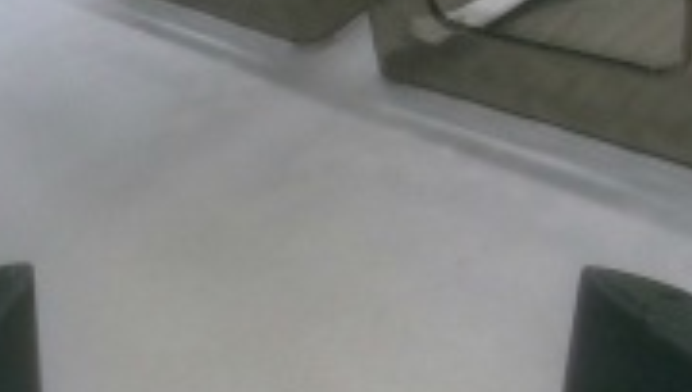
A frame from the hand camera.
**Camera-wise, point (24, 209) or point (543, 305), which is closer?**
Pretty sure it's point (543, 305).

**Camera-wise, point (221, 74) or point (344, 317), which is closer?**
Pretty sure it's point (344, 317).

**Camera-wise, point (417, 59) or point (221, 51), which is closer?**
Pretty sure it's point (417, 59).

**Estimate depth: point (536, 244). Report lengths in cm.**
It's about 25.0 cm away.

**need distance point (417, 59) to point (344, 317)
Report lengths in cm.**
I get 10.9 cm.

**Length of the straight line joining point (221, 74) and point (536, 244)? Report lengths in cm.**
I'd say 16.2 cm.

